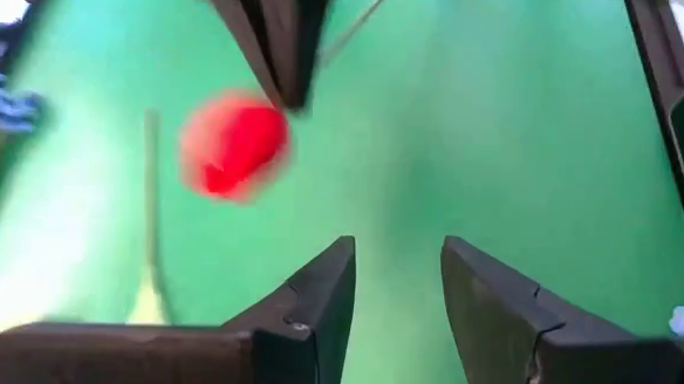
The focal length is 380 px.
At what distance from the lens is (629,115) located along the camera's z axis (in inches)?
9.51

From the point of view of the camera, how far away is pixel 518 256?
22.8 cm

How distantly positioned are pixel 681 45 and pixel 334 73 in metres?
0.26

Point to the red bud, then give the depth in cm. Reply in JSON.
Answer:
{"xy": [234, 145], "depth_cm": 13.9}

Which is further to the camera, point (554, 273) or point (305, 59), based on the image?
point (554, 273)

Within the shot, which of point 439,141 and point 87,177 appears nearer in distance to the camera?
point 439,141

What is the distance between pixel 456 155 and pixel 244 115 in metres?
0.17

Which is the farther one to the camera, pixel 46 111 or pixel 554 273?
pixel 46 111

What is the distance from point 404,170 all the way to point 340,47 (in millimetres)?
151

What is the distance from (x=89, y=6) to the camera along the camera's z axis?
56.9cm

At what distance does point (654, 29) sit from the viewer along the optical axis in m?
0.26

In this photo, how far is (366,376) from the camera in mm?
229

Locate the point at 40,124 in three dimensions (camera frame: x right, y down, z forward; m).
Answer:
(-0.370, -0.083, 0.473)

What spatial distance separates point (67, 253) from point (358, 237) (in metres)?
0.28

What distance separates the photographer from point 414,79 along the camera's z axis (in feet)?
1.02

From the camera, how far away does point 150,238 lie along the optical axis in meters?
0.33

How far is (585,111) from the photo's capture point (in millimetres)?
252

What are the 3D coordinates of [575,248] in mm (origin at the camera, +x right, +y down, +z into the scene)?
(139, 34, 219)
